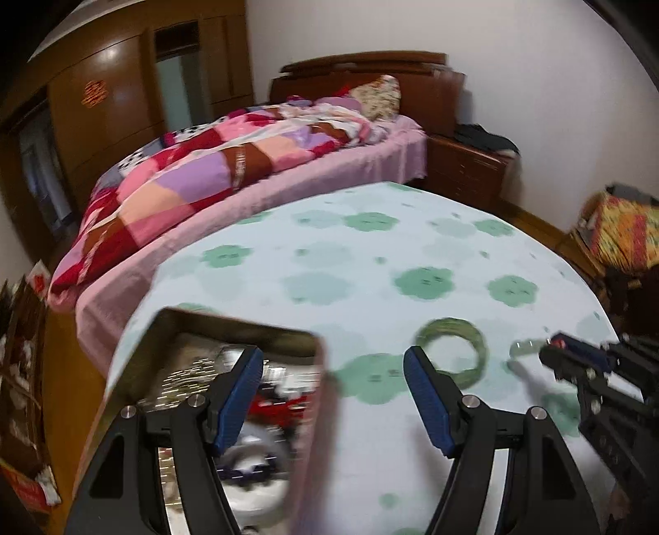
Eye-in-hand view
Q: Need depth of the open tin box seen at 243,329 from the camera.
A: 7.0 inches.
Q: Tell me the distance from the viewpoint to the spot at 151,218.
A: 23.6 inches.
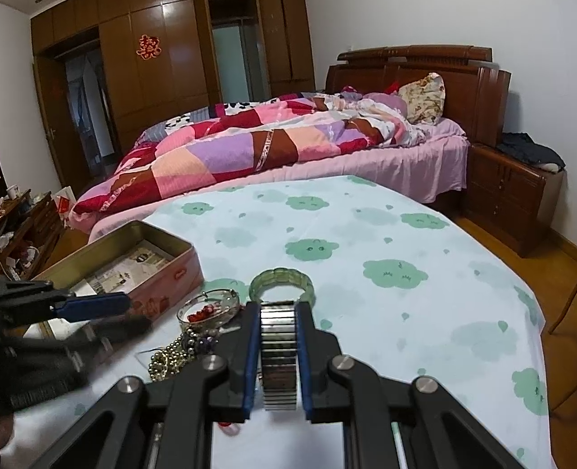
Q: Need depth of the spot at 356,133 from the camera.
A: 47.7 inches.
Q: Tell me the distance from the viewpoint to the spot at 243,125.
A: 48.2 inches.
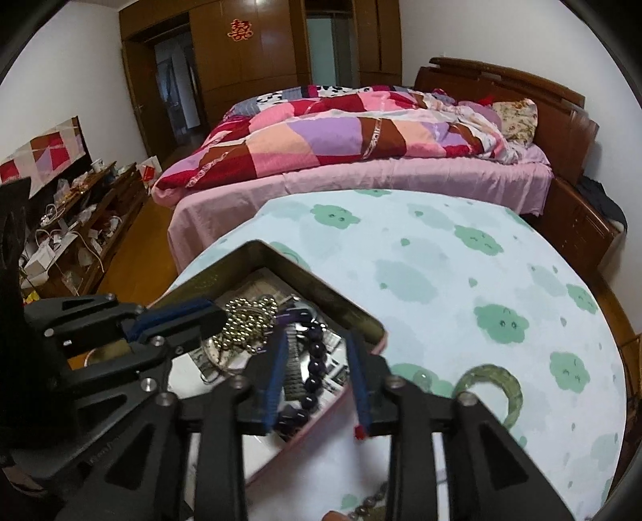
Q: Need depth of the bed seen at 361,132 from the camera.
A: 29.6 inches.
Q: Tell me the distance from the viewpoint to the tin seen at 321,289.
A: 7.4 inches.
